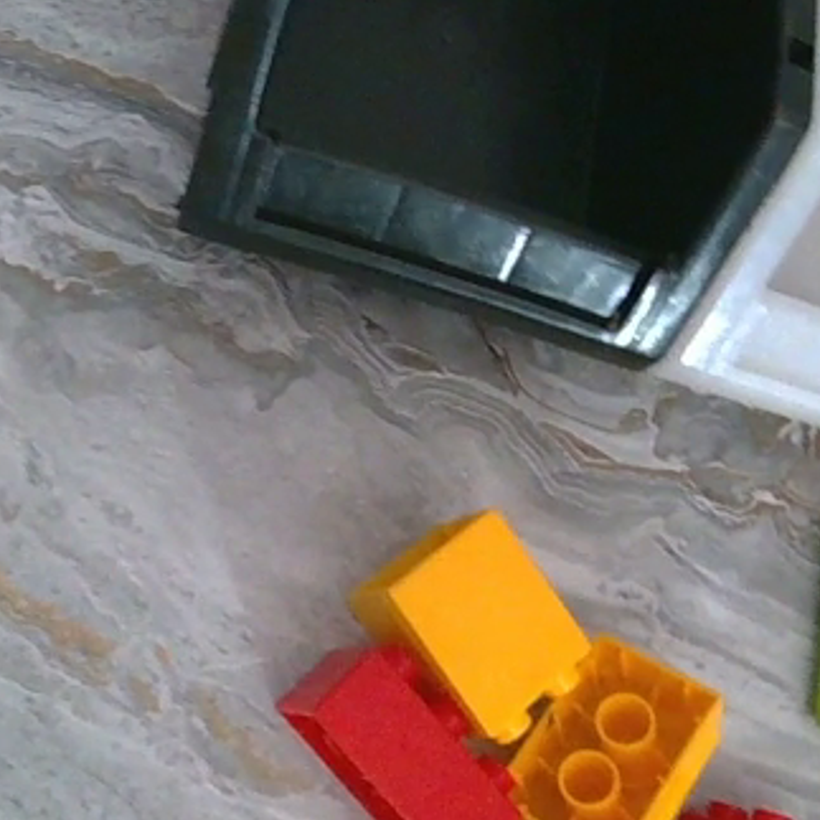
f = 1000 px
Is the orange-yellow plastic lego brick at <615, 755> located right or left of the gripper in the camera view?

right

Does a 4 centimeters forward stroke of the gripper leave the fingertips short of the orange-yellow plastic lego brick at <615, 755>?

yes

